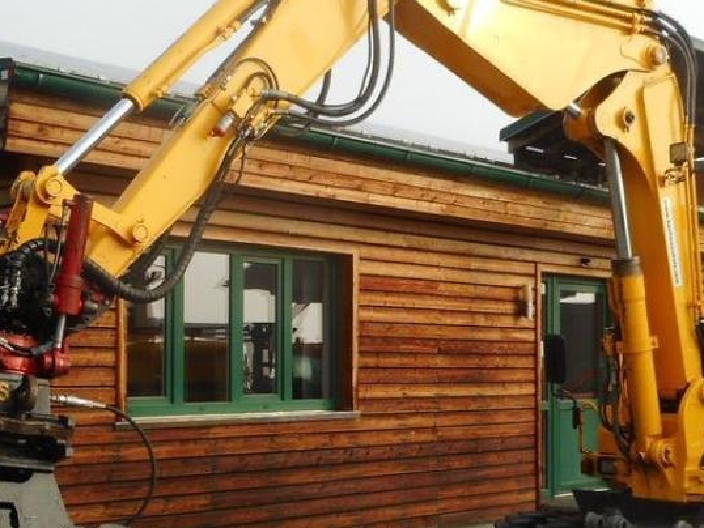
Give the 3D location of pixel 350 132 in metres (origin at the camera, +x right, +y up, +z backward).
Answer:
(-0.01, 1.00, -9.78)

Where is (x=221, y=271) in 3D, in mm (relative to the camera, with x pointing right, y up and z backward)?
(-872, -52, -8624)

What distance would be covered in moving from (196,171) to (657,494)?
3022 millimetres

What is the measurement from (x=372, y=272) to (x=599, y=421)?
2920 mm

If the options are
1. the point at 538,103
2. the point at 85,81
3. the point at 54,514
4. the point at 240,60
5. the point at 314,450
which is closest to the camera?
the point at 54,514

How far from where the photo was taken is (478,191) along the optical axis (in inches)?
387

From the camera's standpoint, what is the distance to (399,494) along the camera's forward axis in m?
9.35

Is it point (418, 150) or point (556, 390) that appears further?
point (556, 390)

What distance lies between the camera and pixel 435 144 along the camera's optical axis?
17003 millimetres

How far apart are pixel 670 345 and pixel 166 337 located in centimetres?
335

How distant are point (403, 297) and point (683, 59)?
320 cm

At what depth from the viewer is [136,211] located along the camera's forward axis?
4724 mm

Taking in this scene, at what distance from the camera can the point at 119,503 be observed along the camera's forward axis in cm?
768

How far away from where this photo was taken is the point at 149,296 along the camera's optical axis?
456cm

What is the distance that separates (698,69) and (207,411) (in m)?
3.88

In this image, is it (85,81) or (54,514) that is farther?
(85,81)

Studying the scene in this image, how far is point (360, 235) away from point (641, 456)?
11.2ft

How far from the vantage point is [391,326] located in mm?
9376

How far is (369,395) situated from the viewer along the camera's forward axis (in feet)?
30.1

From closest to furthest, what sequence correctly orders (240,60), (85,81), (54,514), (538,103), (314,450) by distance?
(54,514), (240,60), (538,103), (85,81), (314,450)

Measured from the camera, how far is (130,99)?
471 centimetres

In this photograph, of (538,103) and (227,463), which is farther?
(227,463)

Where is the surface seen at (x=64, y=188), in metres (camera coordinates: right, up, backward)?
(-0.98, 0.25, -4.42)
